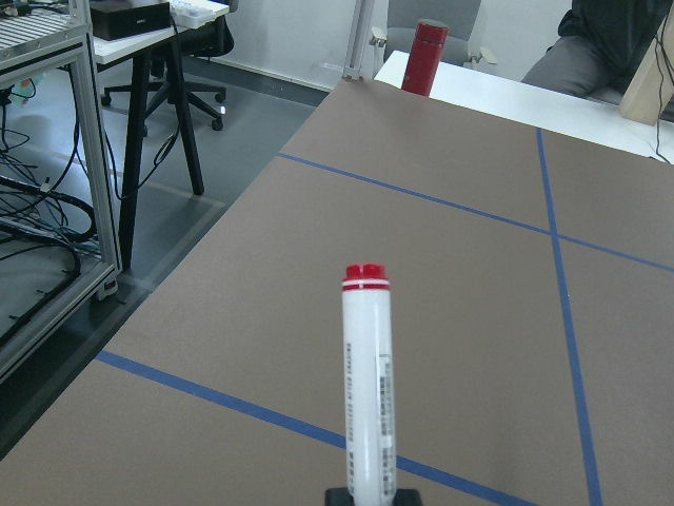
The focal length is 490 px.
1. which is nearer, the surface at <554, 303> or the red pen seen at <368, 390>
I'd say the red pen seen at <368, 390>.
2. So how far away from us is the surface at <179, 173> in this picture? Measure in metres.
2.171m or so.
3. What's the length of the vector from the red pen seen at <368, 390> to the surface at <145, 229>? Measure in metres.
Somewhere around 1.850m.
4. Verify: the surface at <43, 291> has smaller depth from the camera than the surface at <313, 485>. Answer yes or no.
No
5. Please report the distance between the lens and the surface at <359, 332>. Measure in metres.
Depth: 0.152m.
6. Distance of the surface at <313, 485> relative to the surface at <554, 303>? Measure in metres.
~0.351m
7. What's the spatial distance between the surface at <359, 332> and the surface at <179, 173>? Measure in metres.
2.174m or so.
